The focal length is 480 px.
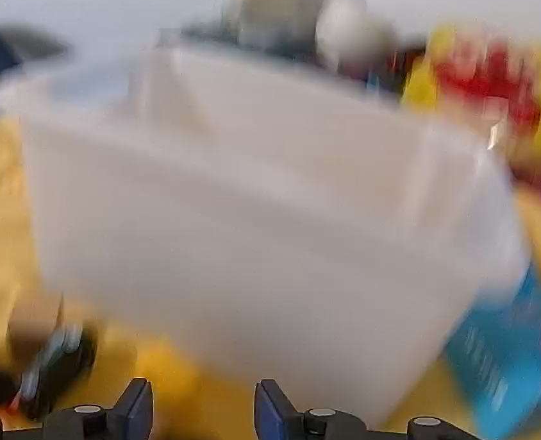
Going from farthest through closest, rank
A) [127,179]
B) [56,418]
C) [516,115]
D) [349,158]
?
[516,115] > [349,158] > [127,179] > [56,418]

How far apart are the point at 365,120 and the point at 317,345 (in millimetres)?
171

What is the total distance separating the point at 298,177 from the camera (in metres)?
0.360

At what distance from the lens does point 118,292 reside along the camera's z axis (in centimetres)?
26.2

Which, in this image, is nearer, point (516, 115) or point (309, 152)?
point (309, 152)

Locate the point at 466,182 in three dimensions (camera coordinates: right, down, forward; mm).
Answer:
(134, -28, 306)

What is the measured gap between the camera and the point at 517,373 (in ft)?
0.848

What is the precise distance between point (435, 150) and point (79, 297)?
257 millimetres

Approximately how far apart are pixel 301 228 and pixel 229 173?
0.037 meters

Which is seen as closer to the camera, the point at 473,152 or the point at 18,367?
the point at 18,367

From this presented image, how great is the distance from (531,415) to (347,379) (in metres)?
0.131

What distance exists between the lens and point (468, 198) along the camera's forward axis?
30.0cm

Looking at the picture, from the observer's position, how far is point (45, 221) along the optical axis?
25.9 centimetres

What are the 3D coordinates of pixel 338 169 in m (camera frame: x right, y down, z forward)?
(0.050, -0.037, 0.348)

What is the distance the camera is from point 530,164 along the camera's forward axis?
40.7cm

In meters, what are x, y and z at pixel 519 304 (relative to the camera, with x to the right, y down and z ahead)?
(0.178, 0.054, 0.302)

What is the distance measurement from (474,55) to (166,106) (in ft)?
0.993

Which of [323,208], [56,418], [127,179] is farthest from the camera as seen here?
[127,179]

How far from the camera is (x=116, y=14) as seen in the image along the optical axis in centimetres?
83.9

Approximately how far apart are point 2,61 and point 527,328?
835 millimetres

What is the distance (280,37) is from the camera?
0.629 m

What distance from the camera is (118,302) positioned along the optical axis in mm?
266

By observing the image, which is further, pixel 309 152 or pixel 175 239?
pixel 309 152
